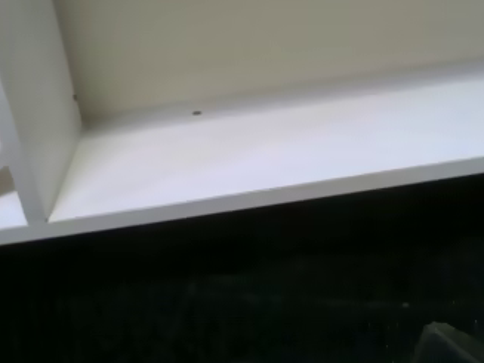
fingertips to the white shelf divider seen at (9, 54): 251 millimetres
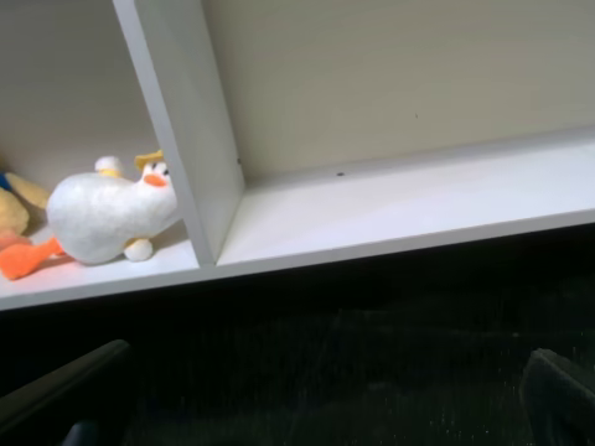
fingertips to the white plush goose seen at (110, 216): 300 millimetres
